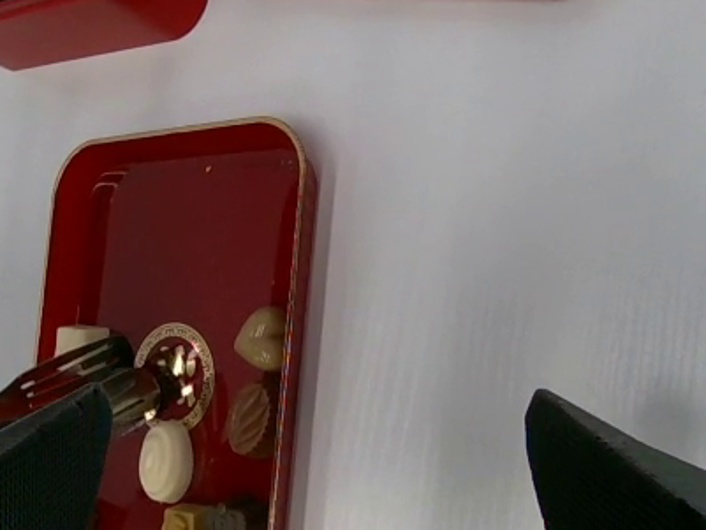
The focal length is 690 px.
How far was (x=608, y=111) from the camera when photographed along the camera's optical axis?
254 mm

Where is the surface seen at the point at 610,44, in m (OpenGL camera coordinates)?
(0.093, 0.079, -0.258)

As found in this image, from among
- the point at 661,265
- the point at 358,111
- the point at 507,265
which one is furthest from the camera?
the point at 358,111

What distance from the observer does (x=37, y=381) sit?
1.015ft

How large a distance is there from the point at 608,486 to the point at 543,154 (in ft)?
0.579

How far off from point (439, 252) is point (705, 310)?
0.097 metres

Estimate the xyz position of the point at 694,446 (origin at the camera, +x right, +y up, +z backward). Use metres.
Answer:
(0.110, -0.059, -0.221)

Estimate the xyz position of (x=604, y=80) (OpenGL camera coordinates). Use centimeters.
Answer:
(9.0, 6.6, -25.6)

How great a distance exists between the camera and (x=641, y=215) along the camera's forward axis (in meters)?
0.242

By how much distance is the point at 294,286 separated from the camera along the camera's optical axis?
29.0 cm

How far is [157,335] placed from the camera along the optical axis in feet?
1.125

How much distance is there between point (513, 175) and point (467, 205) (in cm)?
2.1

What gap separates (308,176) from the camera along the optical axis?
0.302m

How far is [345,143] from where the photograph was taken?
0.308 meters

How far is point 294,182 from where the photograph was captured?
315 millimetres

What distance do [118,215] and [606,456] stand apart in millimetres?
317

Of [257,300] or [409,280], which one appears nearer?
[409,280]

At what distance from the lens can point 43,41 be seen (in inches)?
15.38

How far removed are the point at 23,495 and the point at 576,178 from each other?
21.3 cm

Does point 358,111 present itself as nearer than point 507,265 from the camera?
No

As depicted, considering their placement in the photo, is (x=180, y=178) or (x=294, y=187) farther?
(x=180, y=178)

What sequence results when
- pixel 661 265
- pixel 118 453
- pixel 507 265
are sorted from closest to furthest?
pixel 661 265
pixel 507 265
pixel 118 453

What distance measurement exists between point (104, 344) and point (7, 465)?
25.2 cm
